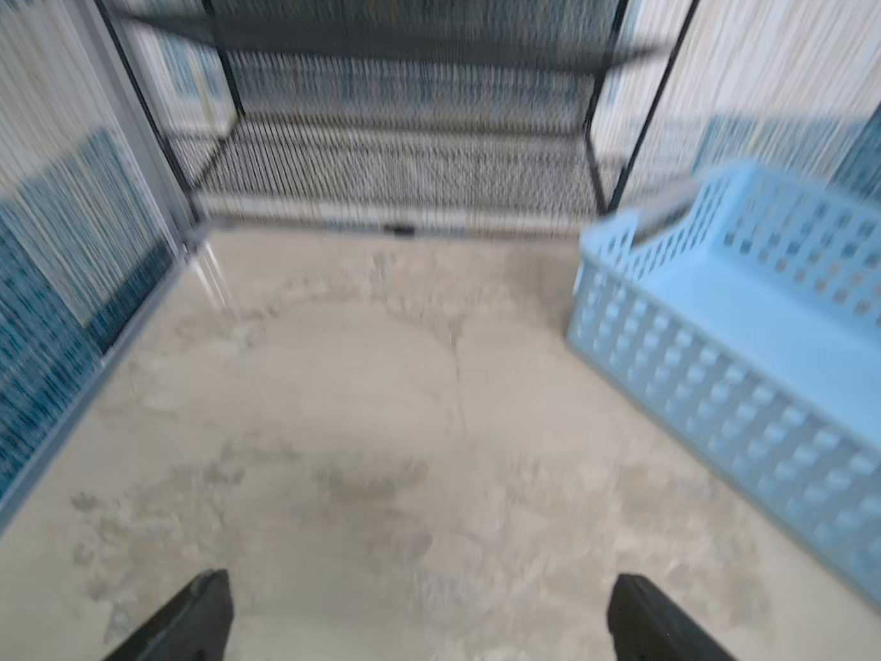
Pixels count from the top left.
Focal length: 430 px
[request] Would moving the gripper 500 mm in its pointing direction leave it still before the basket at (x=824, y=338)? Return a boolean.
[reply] False
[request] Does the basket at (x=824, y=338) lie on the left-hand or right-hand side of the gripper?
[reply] The basket at (x=824, y=338)? right.
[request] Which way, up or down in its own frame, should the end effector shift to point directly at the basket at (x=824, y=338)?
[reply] Shift down.
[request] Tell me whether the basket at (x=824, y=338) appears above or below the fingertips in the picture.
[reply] In the picture, the basket at (x=824, y=338) is above the fingertips.
